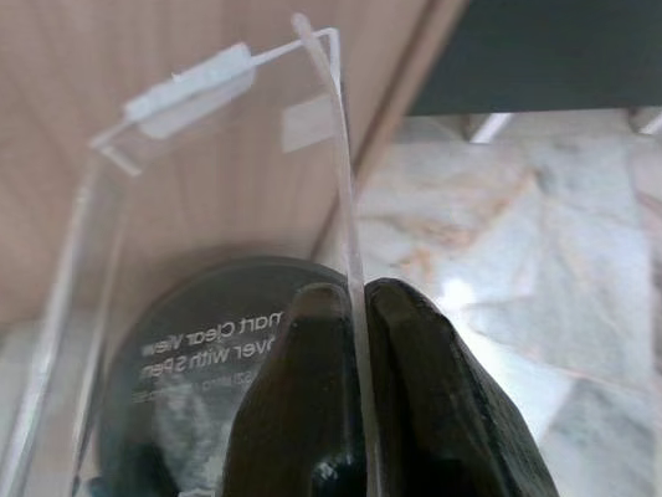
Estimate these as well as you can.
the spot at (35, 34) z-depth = 23.0 centimeters
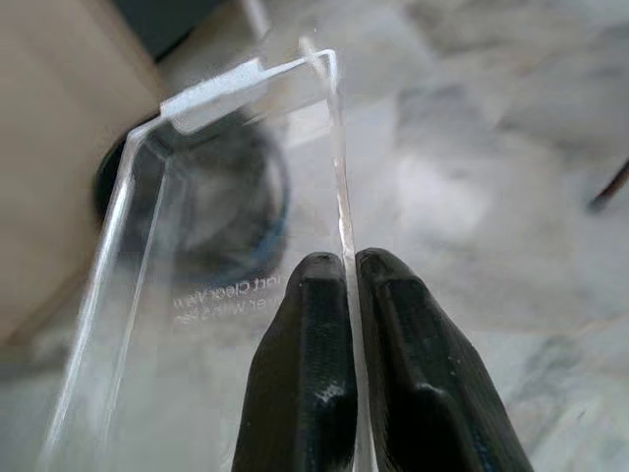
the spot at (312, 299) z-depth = 6.6 centimeters
